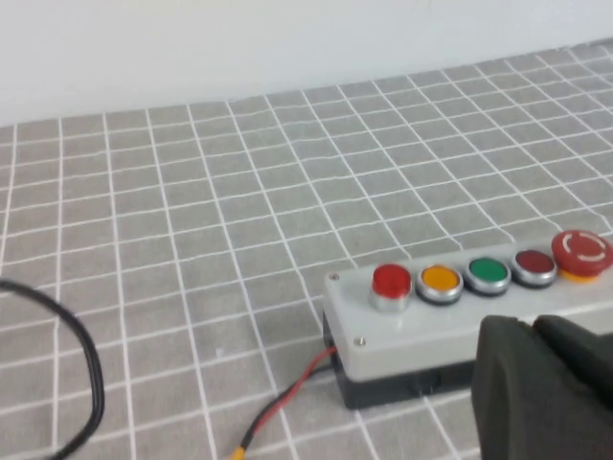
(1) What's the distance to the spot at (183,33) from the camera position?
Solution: 0.654 m
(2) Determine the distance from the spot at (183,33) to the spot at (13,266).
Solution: 0.318 m
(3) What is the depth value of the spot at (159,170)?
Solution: 0.604 m
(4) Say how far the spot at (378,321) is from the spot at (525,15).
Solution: 0.572 m
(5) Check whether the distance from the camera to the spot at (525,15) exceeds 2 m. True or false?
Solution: false
